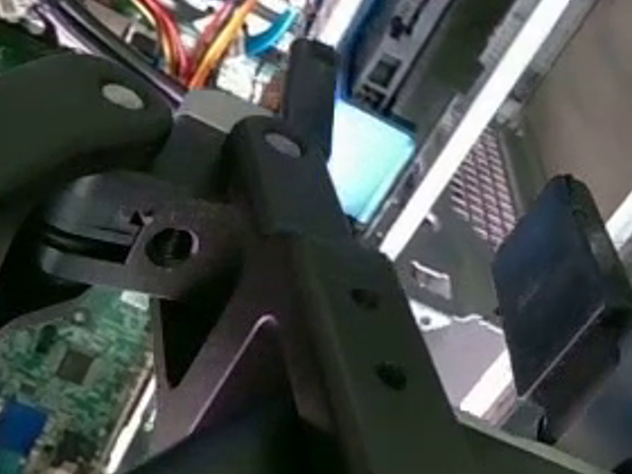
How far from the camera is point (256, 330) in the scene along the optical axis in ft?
0.309

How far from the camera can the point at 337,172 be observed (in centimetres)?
21.2

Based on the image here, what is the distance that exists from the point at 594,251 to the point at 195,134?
0.063 metres

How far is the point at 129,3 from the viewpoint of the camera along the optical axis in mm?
317

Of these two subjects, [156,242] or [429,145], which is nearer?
[156,242]

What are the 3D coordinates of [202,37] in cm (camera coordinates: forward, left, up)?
(28.9, 3.6, 6.5)

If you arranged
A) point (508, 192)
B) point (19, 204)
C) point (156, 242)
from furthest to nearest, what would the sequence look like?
point (508, 192) > point (156, 242) > point (19, 204)

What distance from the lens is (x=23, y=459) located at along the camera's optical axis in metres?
0.451

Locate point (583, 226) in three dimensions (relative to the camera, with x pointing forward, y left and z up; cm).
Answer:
(14.1, -4.3, 0.2)

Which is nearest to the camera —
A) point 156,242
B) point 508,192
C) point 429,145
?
point 156,242

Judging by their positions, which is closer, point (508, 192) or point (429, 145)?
point (429, 145)

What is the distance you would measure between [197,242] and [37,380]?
36.4cm

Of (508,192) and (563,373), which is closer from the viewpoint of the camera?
(563,373)

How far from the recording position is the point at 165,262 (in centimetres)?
11.1

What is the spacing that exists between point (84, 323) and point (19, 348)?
0.123 ft

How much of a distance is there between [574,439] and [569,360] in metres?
0.014

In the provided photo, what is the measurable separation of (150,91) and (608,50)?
23.6 centimetres

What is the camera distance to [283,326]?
8.9 centimetres

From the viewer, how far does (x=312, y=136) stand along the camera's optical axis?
120 mm

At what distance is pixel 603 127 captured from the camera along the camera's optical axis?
28.6 centimetres

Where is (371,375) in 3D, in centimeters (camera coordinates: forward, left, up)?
(8.0, -0.5, -1.2)

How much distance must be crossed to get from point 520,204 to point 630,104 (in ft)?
0.172

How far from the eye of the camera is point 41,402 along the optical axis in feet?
1.492
